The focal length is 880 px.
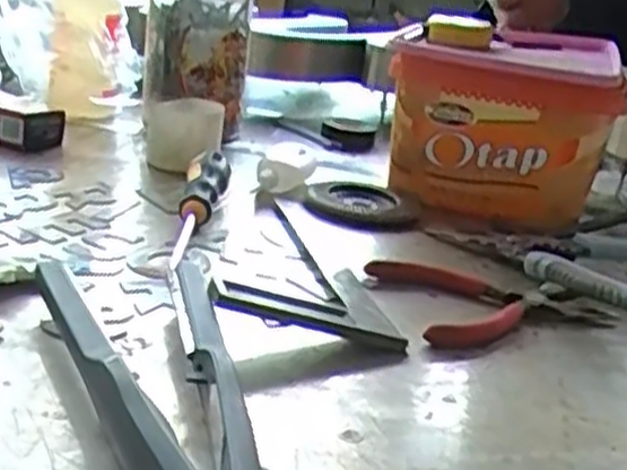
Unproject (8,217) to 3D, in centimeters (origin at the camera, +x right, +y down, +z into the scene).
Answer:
(-20.7, -1.2, 59.0)

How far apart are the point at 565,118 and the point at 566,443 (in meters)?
0.357

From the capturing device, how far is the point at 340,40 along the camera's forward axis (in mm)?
1237

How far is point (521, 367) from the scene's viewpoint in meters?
0.490

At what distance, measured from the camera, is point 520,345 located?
0.518 m

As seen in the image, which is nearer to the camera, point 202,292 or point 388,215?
point 202,292

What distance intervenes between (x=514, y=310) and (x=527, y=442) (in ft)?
0.470

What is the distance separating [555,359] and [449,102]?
0.935 feet

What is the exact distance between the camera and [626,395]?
475mm

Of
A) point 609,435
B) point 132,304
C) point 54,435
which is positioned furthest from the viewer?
point 132,304

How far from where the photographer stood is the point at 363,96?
128.4cm

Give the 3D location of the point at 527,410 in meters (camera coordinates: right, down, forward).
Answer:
(0.107, 0.088, 0.444)

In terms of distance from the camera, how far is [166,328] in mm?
463

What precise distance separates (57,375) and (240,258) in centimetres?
18.9

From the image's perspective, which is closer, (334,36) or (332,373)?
(332,373)

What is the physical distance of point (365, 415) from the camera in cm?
41.7

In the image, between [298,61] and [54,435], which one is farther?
[298,61]

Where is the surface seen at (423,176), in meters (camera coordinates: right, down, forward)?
(0.092, -0.049, 0.752)

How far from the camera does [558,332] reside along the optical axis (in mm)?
542

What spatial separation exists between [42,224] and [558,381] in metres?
0.359

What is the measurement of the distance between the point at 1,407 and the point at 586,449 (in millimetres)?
268

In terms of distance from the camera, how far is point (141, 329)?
1.555 feet

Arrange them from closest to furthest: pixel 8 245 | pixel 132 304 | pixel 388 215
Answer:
pixel 132 304, pixel 8 245, pixel 388 215
